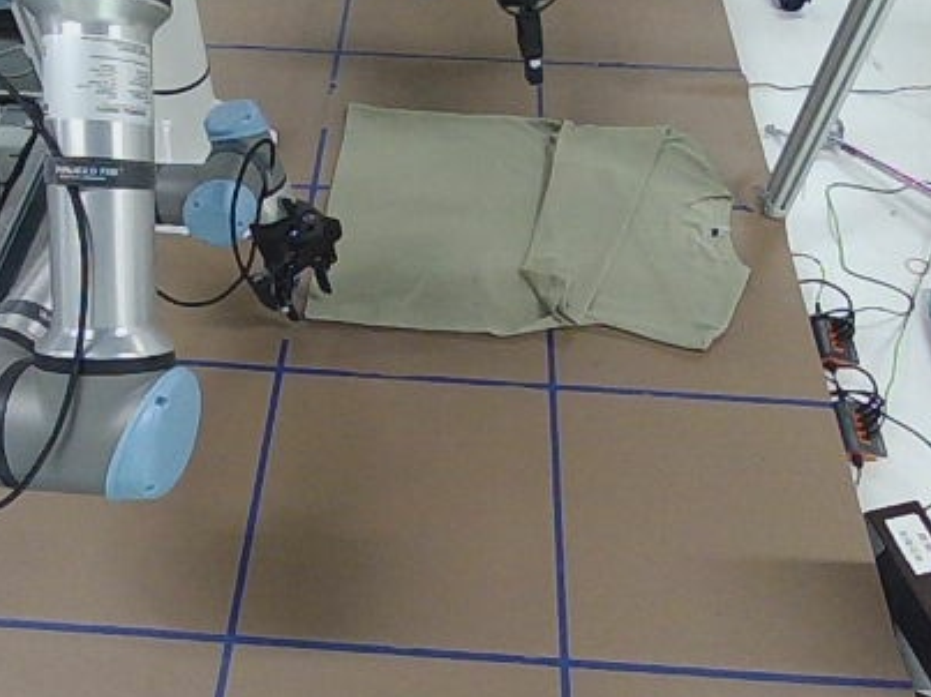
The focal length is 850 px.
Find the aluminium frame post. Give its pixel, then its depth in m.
(777, 188), 1.384 m
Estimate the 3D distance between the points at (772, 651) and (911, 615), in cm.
22.3
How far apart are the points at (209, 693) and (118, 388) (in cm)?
45.3
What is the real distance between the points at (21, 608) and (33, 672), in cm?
8.5
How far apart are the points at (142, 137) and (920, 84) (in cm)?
182.4
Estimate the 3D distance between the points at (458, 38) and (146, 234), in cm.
124.9
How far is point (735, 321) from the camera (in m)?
1.310
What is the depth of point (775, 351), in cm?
127.5
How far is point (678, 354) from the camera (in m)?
1.271
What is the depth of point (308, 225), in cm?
112.3
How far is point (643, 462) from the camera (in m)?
1.165
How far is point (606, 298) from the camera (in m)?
1.322
